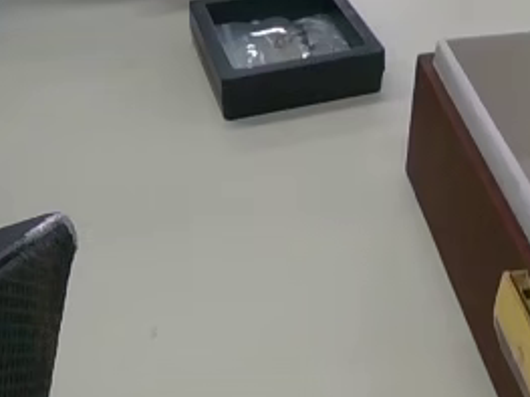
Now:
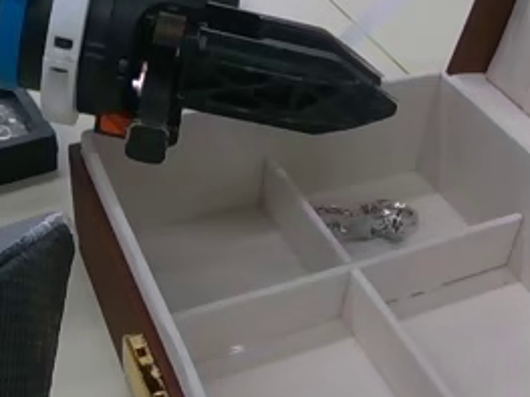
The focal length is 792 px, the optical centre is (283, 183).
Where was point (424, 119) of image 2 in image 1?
out of view
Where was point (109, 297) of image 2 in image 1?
[458, 231]
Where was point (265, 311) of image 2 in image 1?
out of view
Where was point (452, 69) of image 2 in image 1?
out of view
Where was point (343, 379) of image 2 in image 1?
out of view
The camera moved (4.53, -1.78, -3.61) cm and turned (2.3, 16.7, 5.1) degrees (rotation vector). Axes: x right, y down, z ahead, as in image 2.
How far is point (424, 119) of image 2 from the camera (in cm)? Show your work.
Same point in image 1: out of view, so can't triangulate
Estimated depth ≈ 36.1 cm
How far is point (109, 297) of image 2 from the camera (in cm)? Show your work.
Same point in image 1: (458, 231)
Lens distortion: small
With the camera's turn undone = (458, 231) rotated by (-2.3, -16.7, -5.1) degrees = (230, 257)
Shift in x = 230 − 109 = 121 px
Pixels from centre = 230 − 283 = -53 px
Depth = (focal length × move right − pixels from centre × move ahead) ÷ shift = (792 × 4.53 − (-53) × (-3.61)) ÷ 121 = (3587.76 − 191.33) ÷ 121 = 3396.43 ÷ 121 = 28.1 cm
